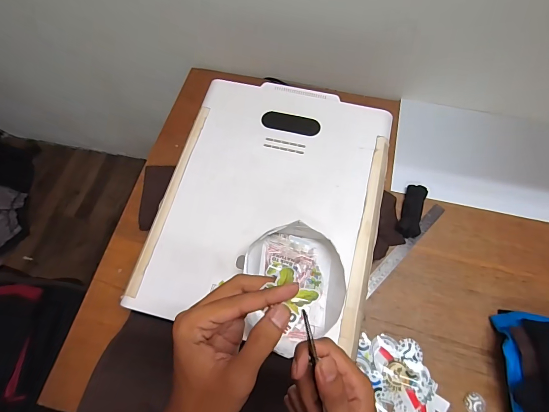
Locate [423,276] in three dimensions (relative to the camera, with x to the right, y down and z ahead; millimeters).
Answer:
(328, 156, 713)

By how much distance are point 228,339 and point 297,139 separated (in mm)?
464

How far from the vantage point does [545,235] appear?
0.74m

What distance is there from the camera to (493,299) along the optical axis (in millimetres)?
692

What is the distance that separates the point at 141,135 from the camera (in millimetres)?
1945

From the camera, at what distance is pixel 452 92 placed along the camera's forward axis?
933mm

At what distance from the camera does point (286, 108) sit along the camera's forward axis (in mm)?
692

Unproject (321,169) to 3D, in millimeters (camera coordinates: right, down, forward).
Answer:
(92, -72, 640)

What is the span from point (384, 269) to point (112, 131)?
1.73 m

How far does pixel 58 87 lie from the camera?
1.73 metres

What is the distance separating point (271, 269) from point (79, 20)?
68.27 inches

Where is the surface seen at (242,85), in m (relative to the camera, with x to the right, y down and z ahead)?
(-0.072, -0.265, 0.722)

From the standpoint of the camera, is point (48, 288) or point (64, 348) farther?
point (48, 288)

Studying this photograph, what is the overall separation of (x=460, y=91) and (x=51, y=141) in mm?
2075

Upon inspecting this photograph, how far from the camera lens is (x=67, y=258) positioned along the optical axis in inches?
61.34

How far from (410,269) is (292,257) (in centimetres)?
31.8

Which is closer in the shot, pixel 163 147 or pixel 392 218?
pixel 392 218

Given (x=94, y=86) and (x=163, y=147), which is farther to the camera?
(x=94, y=86)

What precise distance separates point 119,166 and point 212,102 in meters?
1.34

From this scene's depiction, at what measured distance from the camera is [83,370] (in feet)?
2.17

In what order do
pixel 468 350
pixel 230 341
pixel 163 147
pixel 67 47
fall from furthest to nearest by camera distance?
pixel 67 47
pixel 163 147
pixel 468 350
pixel 230 341

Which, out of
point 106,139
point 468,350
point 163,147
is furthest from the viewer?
point 106,139

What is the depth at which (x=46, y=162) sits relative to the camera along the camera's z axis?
6.129ft
